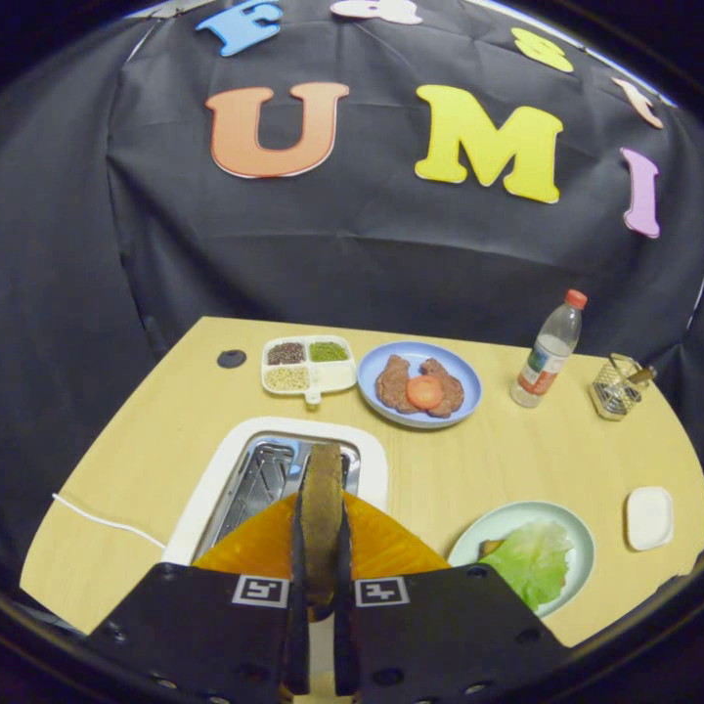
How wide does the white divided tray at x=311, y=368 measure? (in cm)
Approx. 15.5 centimetres
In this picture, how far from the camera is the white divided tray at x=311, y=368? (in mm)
Approx. 512 millimetres
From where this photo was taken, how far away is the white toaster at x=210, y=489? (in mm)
Approx. 166 millimetres
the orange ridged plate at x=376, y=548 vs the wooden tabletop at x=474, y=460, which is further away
The wooden tabletop
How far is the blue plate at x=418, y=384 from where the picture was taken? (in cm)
Approx. 47.2 centimetres
